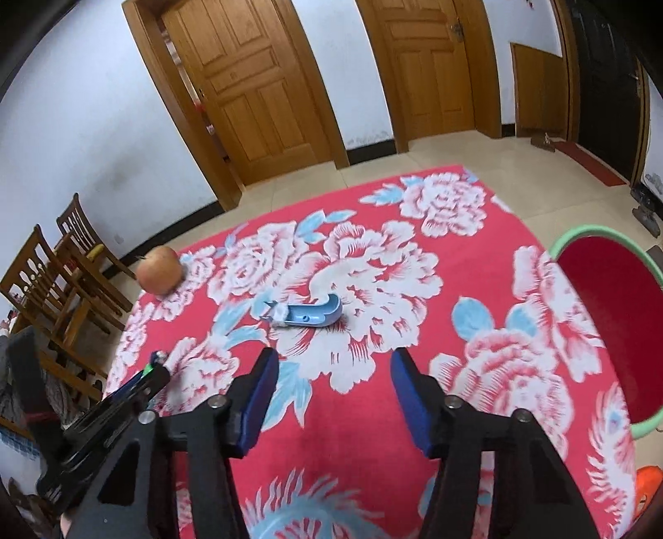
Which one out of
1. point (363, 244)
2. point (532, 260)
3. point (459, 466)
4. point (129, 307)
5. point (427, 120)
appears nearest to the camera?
point (459, 466)

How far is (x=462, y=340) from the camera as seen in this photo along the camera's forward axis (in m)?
0.16

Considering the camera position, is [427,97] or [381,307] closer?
[381,307]

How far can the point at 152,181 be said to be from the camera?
4.680ft

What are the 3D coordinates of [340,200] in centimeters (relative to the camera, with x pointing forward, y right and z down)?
(32.2, 1.0, -11.6)

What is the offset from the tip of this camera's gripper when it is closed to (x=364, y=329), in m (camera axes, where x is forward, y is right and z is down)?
(0.063, 0.023, -0.005)

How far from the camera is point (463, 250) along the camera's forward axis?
21.3cm

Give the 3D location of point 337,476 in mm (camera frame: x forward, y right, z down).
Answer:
(127, 3, 117)

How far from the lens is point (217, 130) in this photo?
155.7cm

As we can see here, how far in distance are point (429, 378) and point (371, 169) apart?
5.486ft

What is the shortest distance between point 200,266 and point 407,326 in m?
0.29

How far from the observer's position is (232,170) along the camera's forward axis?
6.028ft

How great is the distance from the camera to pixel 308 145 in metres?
1.68

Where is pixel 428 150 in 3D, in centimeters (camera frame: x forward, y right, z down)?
(154.4, 68.8, -99.1)

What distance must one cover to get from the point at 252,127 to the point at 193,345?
1.89m

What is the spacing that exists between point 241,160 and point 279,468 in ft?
6.96

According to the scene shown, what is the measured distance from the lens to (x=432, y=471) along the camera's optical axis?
0.11 meters

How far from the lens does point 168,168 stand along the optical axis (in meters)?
1.40

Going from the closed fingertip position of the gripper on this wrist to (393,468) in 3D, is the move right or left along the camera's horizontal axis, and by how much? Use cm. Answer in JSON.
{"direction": "right", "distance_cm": 3.5}

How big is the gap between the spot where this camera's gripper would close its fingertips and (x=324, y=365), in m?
0.06

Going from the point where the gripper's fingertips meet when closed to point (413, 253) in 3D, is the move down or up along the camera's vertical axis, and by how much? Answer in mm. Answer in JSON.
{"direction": "up", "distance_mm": 69}

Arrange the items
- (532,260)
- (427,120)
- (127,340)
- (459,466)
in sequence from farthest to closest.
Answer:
(427,120)
(127,340)
(532,260)
(459,466)

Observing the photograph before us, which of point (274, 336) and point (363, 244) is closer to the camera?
point (274, 336)

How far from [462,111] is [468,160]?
0.71 metres

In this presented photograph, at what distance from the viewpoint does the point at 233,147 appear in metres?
1.68

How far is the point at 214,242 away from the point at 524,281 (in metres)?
0.40
